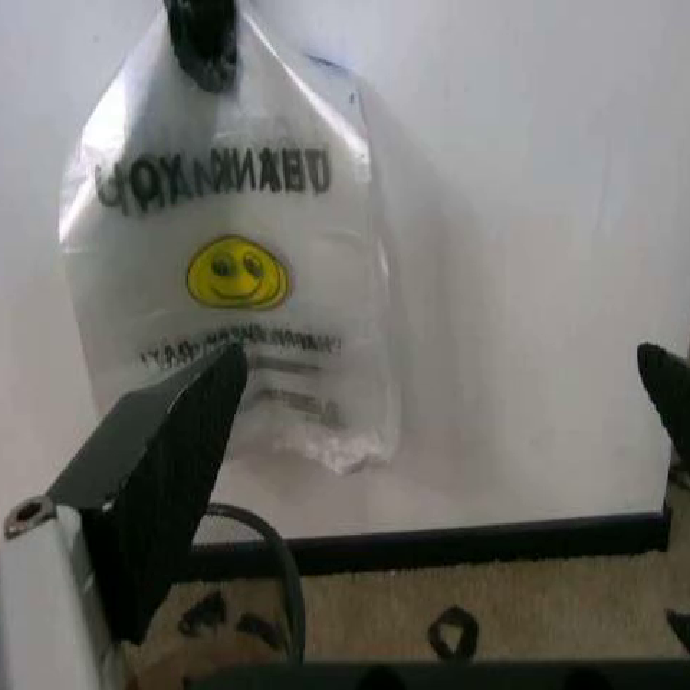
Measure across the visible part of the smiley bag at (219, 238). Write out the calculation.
Physical size ≈ 29.0 cm
Edge pixels: (61, 252), (375, 226)
Apparent size = √((375 − 61)² + (252 − 226)²) = 315 px
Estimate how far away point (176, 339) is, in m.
0.499
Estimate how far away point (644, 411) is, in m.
0.594
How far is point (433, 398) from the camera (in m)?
0.587
